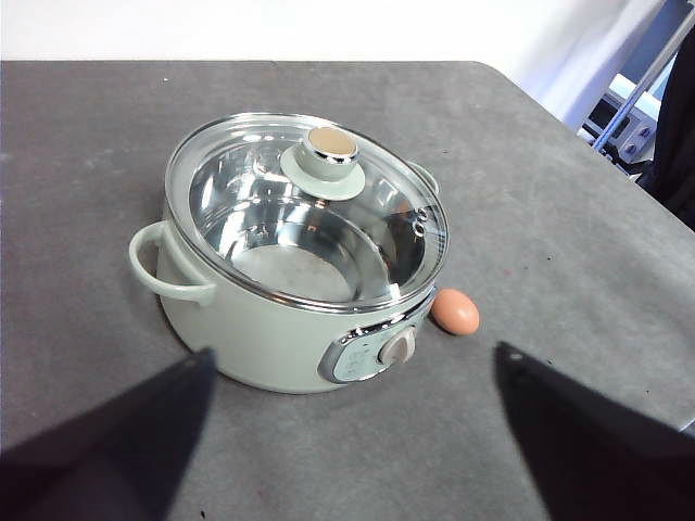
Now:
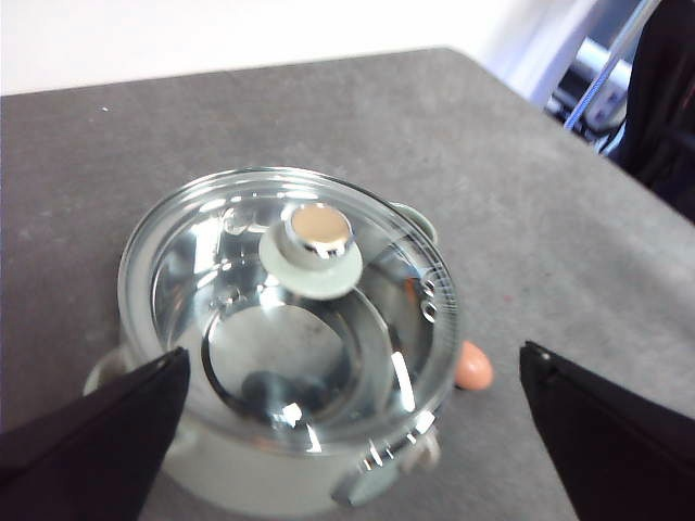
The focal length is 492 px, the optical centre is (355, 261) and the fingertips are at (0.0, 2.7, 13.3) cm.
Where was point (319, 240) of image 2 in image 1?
[329, 151]
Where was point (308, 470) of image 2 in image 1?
[300, 327]
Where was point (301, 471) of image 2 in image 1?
[294, 329]
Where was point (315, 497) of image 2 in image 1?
[305, 368]
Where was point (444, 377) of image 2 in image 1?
[428, 282]
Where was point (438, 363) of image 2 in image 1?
[424, 275]
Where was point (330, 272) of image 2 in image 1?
[336, 181]
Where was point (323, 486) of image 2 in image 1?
[312, 353]
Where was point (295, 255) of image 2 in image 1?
[309, 162]
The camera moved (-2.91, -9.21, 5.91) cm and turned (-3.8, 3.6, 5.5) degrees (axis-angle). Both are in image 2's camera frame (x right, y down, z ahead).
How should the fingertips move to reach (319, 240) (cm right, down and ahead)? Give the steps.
Same point in image 1: (329, 151)
Lens distortion: small
Corrected for the turn = (329, 151) rotated by (3.8, -3.6, -5.5) degrees = (285, 120)
Shift in y = 120 - 240 = -120 px
Pixels from centre = 120 - 261 = -141 px
Depth = (focal length * move down - pixels from centre * move ahead) / shift = (492 * (-9.21) - (-141) * 5.91) / (-120) = (-4531.32 - (-833.31)) / (-120) = -3698.01 / (-120) = 30.8 cm
Right of the camera = (x - centre x) * depth / focal length = (319 - 355) * 30.8 / 492 = -2.3 cm
Down from the camera = (y - centre y) * depth / focal length = (240 - 261) * 30.8 / 492 = -1.3 cm
Offset = (right, down, depth) - fingertips = (-2.3, -1.3, 30.8) - (0.0, 2.7, 13.3) = (-2.3, -4.0, 17.5) cm
Between the fingers? no
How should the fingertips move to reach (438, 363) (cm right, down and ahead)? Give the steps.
Same point in image 1: (424, 275)
Lens distortion: small
Corrected for the turn = (424, 275) rotated by (3.8, -3.6, -5.5) degrees = (392, 237)
Shift in y = 237 - 363 = -126 px
Pixels from centre = 237 - 261 = -24 px
Depth = (focal length * move down - pixels from centre * move ahead) / shift = (492 * (-9.21) - (-24) * 5.91) / (-126) = (-4531.32 - (-141.84)) / (-126) = -4389.48 / (-126) = 34.8 cm
Right of the camera = (x - centre x) * depth / focal length = (438 - 355) * 34.8 / 492 = 5.9 cm
Down from the camera = (y - centre y) * depth / focal length = (363 - 261) * 34.8 / 492 = 7.2 cm
Offset = (right, down, depth) - fingertips = (5.9, 7.2, 34.8) - (0.0, 2.7, 13.3) = (5.9, 4.5, 21.5) cm
Between the fingers? no
